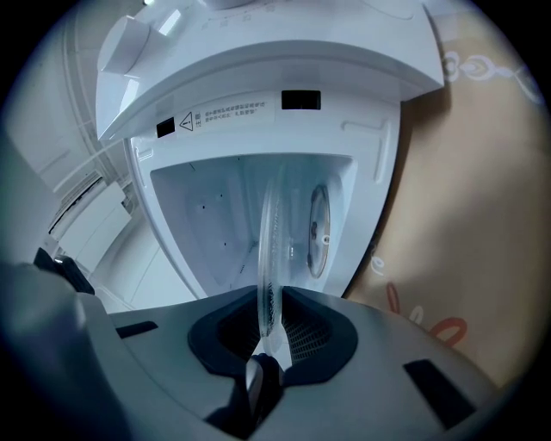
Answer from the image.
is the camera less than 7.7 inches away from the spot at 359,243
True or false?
true
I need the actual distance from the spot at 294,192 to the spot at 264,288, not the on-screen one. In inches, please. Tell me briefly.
Somewhere around 11.0 inches.
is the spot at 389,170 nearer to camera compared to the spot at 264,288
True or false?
true
